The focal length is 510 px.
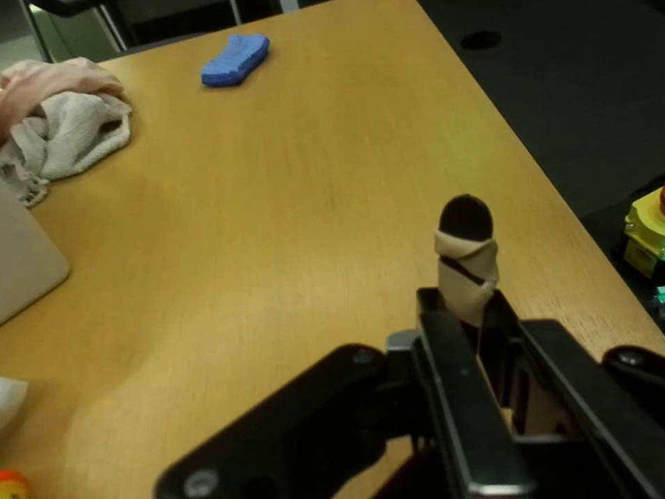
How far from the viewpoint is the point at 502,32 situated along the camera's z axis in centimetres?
268.9

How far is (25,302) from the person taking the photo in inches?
19.56

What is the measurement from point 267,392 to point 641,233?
0.414 metres

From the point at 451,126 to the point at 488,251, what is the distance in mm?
438

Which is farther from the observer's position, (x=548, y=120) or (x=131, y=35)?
(x=131, y=35)

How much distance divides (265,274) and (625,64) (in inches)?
94.07

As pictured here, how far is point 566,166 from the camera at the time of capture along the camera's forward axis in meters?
1.843

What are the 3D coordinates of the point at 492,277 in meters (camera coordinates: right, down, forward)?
(0.047, 0.008, 0.146)

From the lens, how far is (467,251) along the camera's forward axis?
0.463 feet

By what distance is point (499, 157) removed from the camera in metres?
0.495

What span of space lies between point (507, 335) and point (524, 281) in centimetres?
26.8

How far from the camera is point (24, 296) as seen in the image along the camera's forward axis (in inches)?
19.41

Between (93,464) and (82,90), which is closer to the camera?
(93,464)

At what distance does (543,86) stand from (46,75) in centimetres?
211.4

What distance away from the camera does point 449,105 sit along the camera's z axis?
0.577 metres

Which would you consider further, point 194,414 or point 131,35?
point 131,35

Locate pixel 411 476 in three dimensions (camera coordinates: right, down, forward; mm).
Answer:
(13, 38, 84)

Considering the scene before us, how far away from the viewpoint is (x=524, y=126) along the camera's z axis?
2.074 m

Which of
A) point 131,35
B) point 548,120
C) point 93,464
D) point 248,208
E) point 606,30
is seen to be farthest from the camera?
point 131,35

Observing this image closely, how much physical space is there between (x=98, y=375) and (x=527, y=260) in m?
0.359

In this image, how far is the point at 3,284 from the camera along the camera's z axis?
0.474 meters

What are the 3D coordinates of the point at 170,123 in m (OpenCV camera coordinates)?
(-0.215, -0.168, 0.699)

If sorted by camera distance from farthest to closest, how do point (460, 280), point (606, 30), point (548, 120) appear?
point (606, 30), point (548, 120), point (460, 280)
